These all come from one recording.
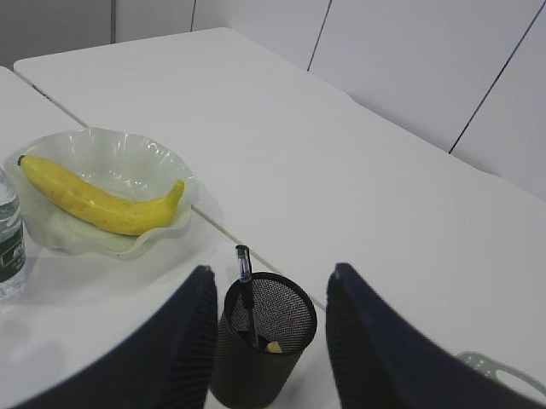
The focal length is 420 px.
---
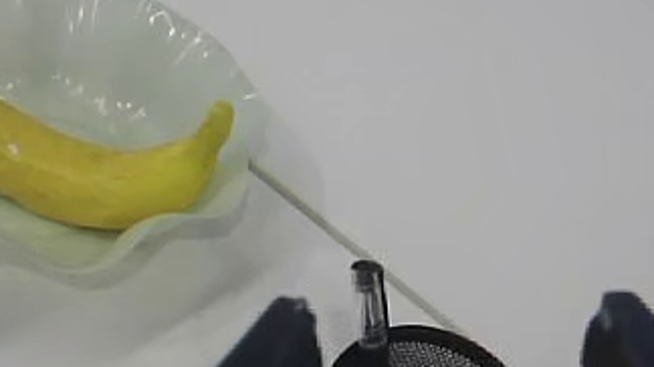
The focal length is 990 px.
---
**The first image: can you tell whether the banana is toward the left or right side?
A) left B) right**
A)

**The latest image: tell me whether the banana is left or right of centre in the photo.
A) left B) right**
A)

